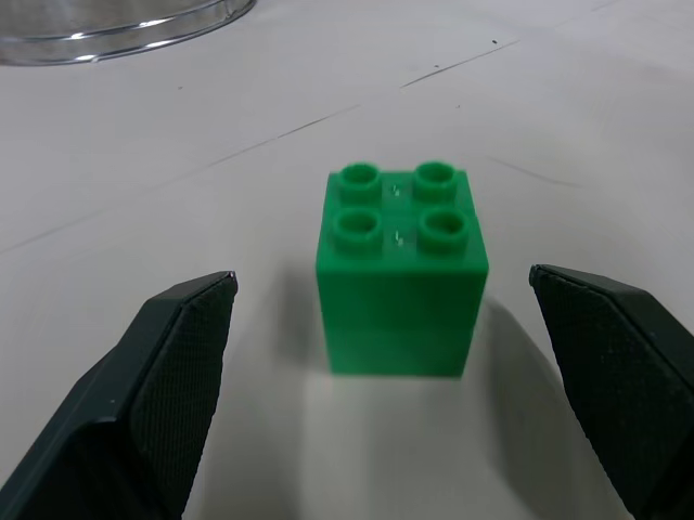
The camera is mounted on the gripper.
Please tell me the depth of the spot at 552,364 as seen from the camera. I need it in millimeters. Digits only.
102
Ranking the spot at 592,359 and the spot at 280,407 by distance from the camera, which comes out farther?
spot at 280,407
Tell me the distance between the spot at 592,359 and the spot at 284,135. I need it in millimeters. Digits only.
149
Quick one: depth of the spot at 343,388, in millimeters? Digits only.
100
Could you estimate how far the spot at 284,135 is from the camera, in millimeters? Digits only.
185
